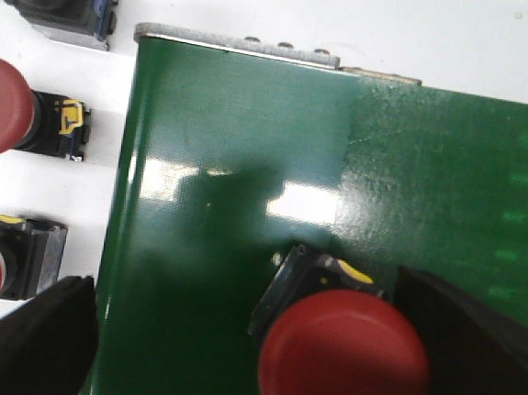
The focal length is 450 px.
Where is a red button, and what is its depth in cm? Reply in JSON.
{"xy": [344, 368], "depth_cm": 9.2}
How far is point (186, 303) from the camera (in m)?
0.17
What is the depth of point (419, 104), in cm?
17.4
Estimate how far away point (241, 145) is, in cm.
17.4
